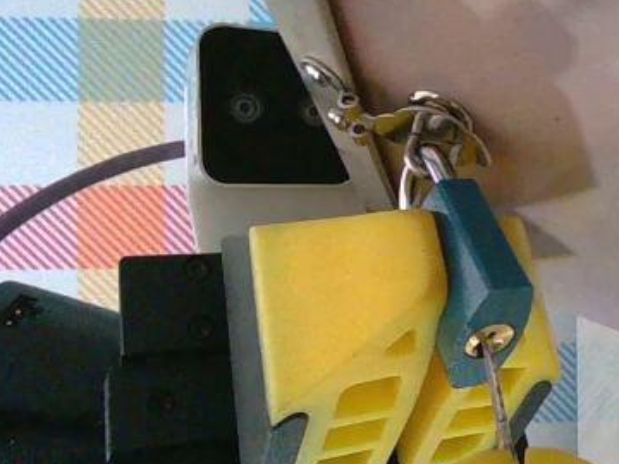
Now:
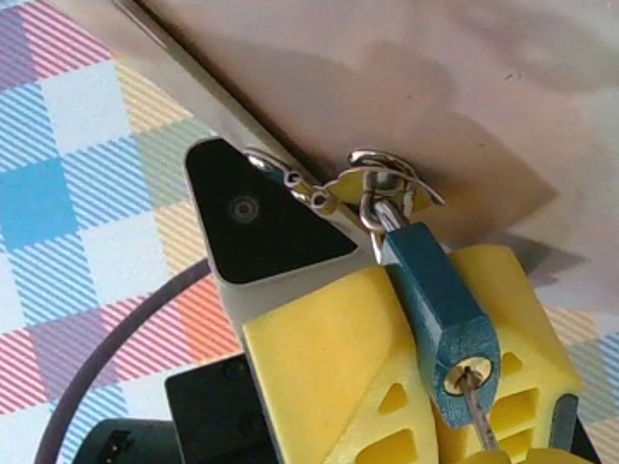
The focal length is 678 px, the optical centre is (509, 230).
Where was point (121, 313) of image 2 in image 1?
[12, 196]
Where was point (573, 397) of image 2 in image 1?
moved
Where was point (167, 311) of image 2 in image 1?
[64, 209]
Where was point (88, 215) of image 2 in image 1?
[4, 88]
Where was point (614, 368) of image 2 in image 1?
hidden
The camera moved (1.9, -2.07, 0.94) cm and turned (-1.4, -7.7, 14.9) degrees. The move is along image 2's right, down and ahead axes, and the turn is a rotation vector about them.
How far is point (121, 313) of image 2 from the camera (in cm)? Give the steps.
Match in image 1: (12, 196)
Lens distortion: too large to triangulate
Depth by eye ≈ 74.0 cm
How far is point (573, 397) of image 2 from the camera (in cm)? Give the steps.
Match in image 1: it moved, so can't triangulate
Depth by eye ≈ 13.9 cm
